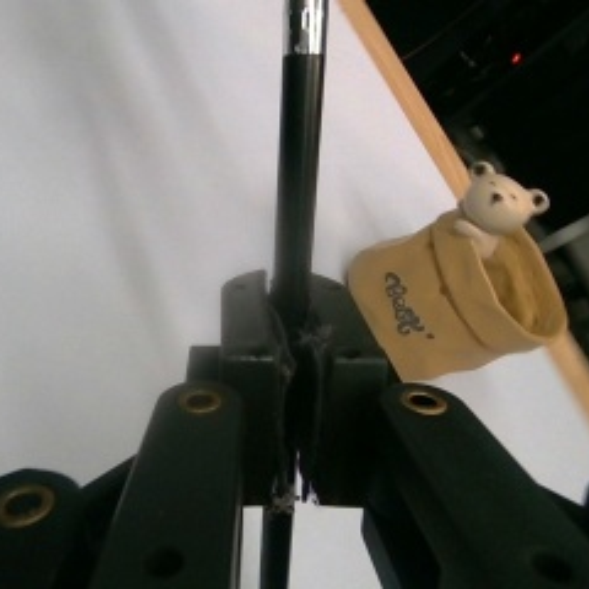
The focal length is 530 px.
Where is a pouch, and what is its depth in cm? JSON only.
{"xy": [457, 300], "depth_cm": 24.0}
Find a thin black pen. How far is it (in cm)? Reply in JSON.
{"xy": [298, 158], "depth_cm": 8.2}
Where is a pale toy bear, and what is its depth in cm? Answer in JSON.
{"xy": [499, 197], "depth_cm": 22.5}
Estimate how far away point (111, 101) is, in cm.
26.2
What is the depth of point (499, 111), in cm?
202.3
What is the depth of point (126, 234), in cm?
23.4
